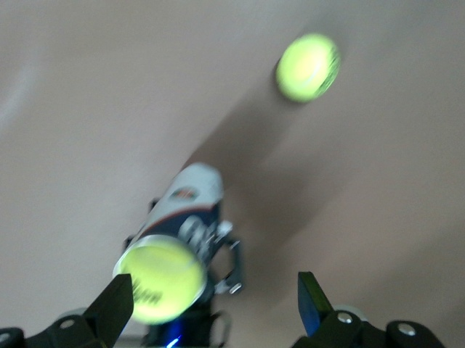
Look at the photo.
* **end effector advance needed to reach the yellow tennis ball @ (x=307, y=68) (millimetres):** 163
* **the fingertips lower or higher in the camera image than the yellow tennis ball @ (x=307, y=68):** lower
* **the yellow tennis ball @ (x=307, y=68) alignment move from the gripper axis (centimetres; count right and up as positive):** (9.3, 15.9)
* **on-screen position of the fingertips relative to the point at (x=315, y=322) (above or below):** above
